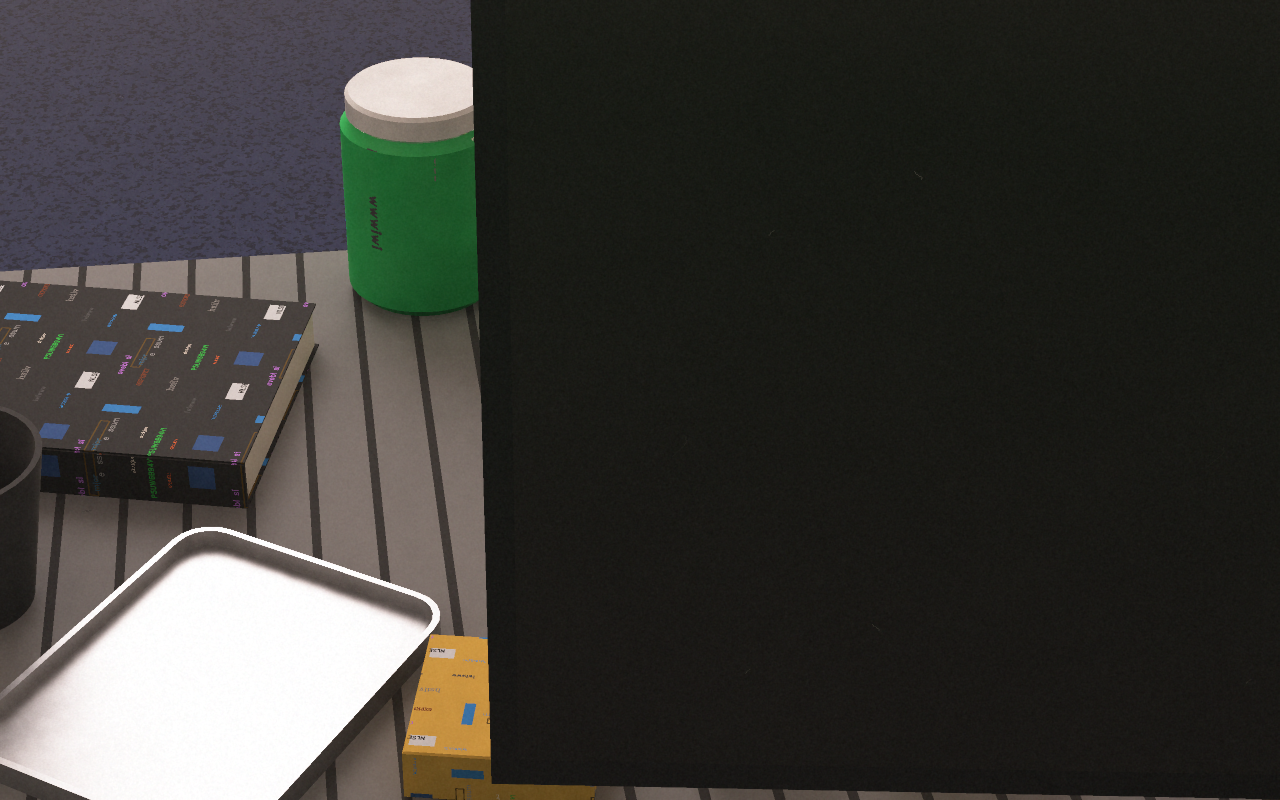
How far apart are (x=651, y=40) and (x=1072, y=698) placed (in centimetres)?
26.1

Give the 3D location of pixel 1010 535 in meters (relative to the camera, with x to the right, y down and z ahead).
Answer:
(0.111, 0.041, 0.684)

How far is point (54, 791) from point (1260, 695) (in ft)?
1.597

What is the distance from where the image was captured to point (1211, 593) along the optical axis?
0.695 m

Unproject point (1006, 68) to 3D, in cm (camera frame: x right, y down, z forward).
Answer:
(9.6, -8.7, 60.0)

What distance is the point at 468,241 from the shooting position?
4.061 ft

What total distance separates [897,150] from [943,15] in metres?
0.040

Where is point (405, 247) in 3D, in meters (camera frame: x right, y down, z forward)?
(-0.126, -0.082, 1.229)

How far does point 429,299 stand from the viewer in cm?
124.7

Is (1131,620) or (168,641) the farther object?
(168,641)

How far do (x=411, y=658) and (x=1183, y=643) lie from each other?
401mm

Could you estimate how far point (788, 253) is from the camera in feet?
2.070

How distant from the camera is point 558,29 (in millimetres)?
595

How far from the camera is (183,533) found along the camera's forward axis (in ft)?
3.509

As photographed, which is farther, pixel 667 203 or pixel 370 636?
pixel 370 636

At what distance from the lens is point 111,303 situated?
1214 millimetres

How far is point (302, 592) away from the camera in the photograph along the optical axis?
1.048m

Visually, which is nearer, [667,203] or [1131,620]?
[667,203]

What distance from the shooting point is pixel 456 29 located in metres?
3.127

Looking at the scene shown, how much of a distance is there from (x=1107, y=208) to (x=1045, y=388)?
0.060 metres

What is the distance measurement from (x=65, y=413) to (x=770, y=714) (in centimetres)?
52.5

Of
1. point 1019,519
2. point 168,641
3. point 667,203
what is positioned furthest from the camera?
point 168,641

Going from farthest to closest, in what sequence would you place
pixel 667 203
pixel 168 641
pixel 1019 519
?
pixel 168 641, pixel 1019 519, pixel 667 203
